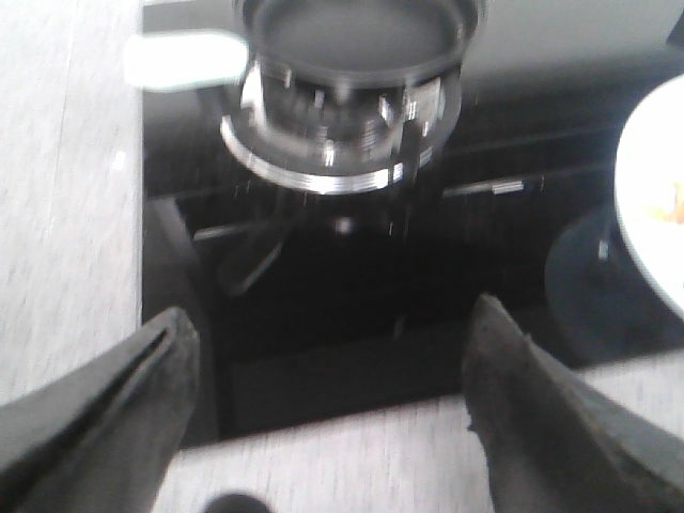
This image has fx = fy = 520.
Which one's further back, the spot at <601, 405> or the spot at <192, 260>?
Comparing the spot at <192, 260> and the spot at <601, 405>, the more distant object is the spot at <192, 260>.
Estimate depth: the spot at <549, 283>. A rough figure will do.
The estimated depth of the spot at <549, 283> from the camera is 32cm.
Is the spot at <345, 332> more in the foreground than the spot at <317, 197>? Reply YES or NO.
YES
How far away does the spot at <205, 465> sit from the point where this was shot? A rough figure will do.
In camera coordinates, the spot at <205, 465> has a depth of 26cm.
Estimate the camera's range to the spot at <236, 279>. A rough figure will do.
The spot at <236, 279> lies at roughly 32cm from the camera.
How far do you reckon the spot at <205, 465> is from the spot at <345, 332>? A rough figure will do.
As the crow flies, the spot at <205, 465> to the spot at <345, 332> is 10cm.
